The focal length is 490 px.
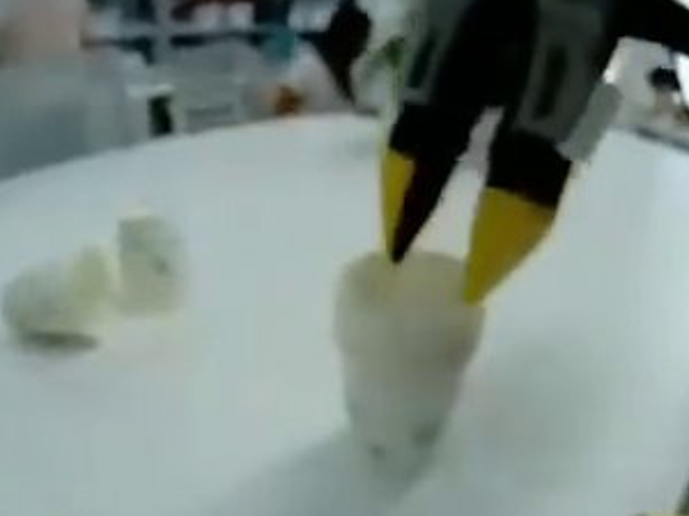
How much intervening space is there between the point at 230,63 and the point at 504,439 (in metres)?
3.142

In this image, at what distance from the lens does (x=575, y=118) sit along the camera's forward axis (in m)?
0.154

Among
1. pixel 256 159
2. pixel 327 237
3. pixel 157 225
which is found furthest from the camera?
pixel 256 159

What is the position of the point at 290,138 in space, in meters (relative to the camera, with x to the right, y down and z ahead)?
(-0.122, -0.274, 1.094)

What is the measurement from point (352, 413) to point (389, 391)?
0.122 feet

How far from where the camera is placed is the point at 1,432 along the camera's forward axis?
254 millimetres

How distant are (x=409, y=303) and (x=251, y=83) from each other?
308.1cm

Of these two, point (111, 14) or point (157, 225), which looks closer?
point (157, 225)

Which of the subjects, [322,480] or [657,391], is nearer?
[322,480]

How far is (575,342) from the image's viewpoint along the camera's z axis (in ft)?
1.217

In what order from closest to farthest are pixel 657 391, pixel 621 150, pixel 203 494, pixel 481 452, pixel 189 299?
pixel 203 494
pixel 481 452
pixel 657 391
pixel 189 299
pixel 621 150

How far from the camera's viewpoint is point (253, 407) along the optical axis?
0.297 m

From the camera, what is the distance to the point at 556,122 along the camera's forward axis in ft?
0.519

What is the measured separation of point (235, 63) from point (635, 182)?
2696 millimetres

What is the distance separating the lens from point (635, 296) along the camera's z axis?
1.471ft

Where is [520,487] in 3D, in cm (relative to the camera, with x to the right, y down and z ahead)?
(9.9, 12.5, 23.7)

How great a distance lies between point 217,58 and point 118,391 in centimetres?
305.2

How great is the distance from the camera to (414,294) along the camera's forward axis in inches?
9.17

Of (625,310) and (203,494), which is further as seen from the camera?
(625,310)

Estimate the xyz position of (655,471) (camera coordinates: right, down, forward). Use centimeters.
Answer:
(19.6, 12.6, 23.9)

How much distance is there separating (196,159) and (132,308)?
0.594m

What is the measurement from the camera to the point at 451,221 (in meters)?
0.615

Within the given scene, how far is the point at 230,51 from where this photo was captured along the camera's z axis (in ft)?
9.753
